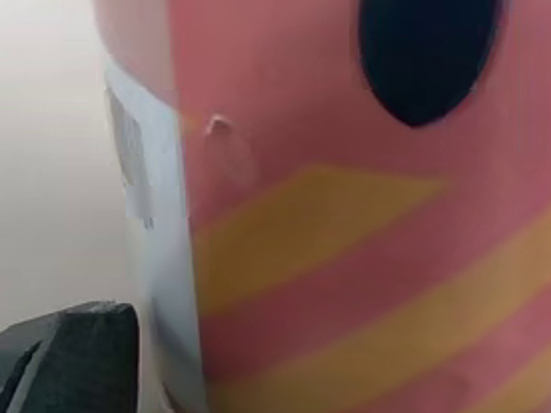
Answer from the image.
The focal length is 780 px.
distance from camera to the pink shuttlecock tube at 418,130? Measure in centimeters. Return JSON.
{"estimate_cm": 6.1}
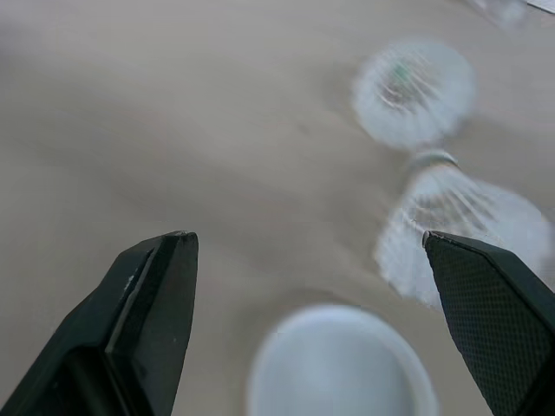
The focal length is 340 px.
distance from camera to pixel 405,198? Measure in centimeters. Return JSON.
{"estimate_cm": 16.5}
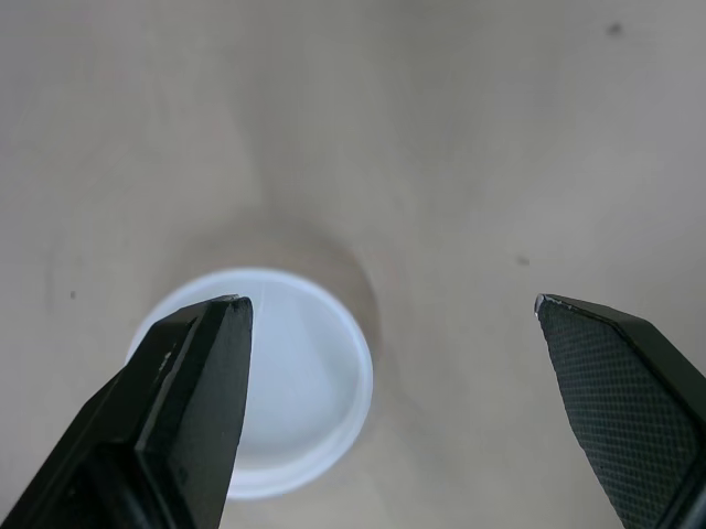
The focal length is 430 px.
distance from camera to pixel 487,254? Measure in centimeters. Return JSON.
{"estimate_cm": 11.3}
